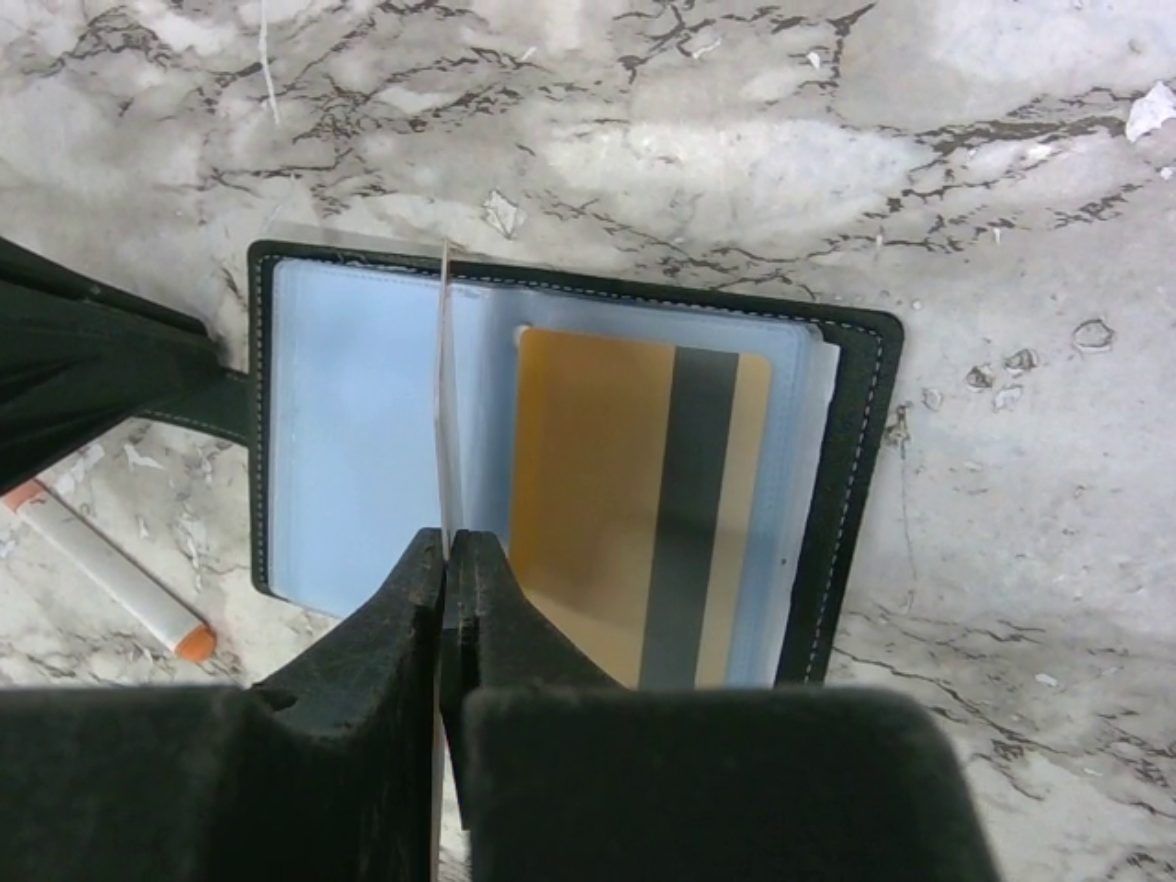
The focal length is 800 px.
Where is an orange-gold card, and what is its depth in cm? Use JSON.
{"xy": [640, 418], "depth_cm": 17.4}
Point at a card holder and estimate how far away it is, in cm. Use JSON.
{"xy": [342, 304], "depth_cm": 20.5}
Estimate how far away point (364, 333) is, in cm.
20.3
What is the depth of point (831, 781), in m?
0.03
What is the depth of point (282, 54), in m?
0.21
